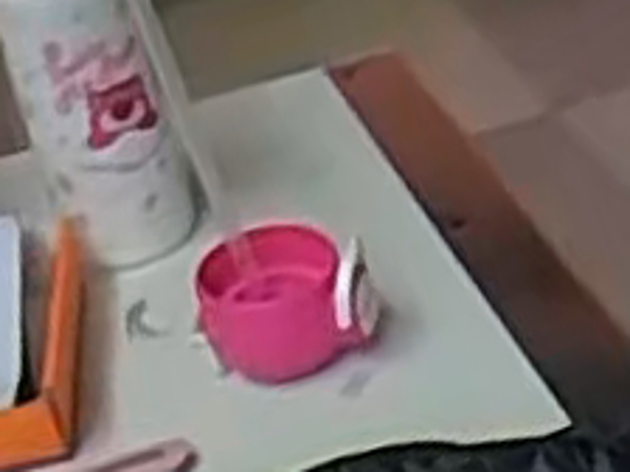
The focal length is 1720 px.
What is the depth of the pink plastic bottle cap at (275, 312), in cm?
81.5
